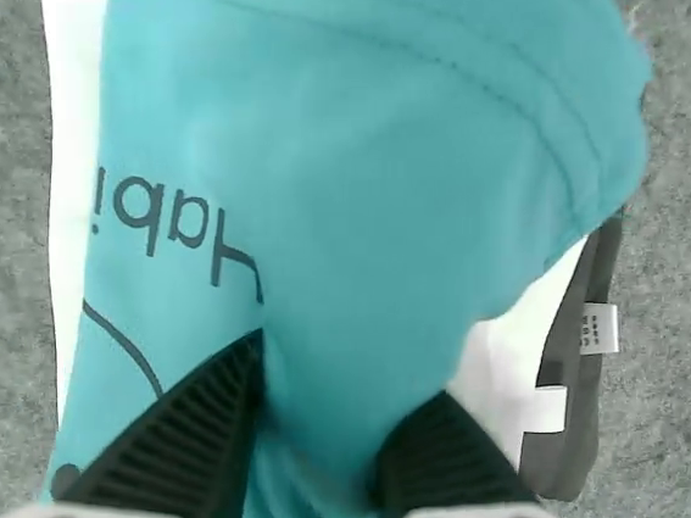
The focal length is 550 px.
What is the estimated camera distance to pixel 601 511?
248mm

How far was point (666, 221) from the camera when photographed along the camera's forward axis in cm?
22.1

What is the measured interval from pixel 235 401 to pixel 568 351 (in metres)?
0.101

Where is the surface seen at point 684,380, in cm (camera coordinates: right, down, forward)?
(14.4, 5.2, 23.6)

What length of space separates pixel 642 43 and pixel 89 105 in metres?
0.193

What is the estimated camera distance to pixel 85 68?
0.451 feet

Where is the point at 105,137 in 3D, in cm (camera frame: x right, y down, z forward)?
(-5.9, -3.0, 13.5)

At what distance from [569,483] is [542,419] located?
0.035 metres

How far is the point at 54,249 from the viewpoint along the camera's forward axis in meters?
0.145

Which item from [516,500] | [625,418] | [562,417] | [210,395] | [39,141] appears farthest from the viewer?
[625,418]

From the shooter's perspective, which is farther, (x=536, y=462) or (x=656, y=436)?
(x=656, y=436)

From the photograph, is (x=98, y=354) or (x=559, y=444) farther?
(x=559, y=444)

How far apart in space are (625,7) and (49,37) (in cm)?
19.3

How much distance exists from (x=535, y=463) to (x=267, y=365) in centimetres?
9.6

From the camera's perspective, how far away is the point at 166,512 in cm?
7.8

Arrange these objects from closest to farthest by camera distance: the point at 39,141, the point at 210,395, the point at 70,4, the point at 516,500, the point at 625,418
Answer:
the point at 516,500 → the point at 210,395 → the point at 70,4 → the point at 39,141 → the point at 625,418

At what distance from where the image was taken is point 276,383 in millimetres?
118

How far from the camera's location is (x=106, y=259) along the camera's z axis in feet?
0.455

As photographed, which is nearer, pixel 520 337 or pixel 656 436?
pixel 520 337

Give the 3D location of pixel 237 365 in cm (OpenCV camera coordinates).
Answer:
(-2.2, 2.2, 11.3)

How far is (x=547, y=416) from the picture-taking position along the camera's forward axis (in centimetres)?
16.0

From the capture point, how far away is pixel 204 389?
0.341ft
